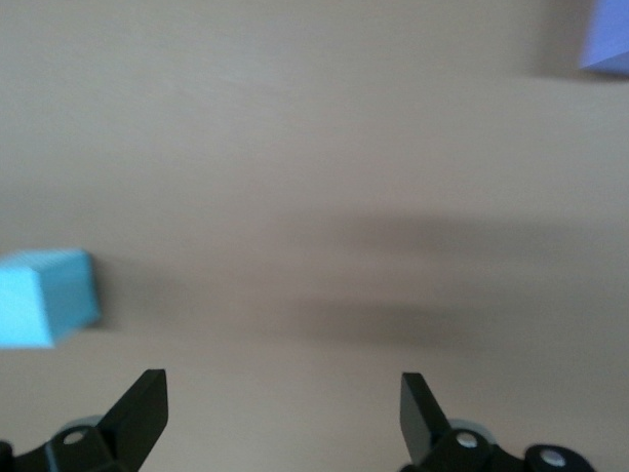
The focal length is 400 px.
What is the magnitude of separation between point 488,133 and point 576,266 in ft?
0.428

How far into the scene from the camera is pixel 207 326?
352 mm

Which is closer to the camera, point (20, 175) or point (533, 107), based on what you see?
point (533, 107)

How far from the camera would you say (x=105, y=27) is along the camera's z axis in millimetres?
305

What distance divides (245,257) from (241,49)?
0.537 ft

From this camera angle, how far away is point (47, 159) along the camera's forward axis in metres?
0.330

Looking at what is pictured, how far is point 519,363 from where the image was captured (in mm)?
340

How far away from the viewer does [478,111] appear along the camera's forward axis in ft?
0.984

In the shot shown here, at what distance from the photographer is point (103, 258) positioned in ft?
1.132

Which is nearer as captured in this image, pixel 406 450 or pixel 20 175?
pixel 20 175

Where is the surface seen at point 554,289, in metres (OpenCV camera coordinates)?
(0.197, 0.044, 0.325)

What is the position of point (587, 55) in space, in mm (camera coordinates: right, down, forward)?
(197, -130, 285)

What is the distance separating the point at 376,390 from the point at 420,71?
0.269m

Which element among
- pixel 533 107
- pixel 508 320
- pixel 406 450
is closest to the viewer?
pixel 533 107

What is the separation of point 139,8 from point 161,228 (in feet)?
0.561

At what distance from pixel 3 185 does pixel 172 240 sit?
15.5 cm

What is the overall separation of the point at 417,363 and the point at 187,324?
20.6 centimetres

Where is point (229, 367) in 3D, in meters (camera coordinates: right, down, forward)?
(-0.077, 0.120, 0.359)

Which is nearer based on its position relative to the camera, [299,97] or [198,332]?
[299,97]

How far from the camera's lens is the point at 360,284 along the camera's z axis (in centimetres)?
33.5

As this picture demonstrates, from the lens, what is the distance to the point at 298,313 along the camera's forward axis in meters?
0.344

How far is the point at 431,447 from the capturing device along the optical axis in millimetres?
112

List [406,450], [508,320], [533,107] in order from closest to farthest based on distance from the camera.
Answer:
[533,107] < [508,320] < [406,450]
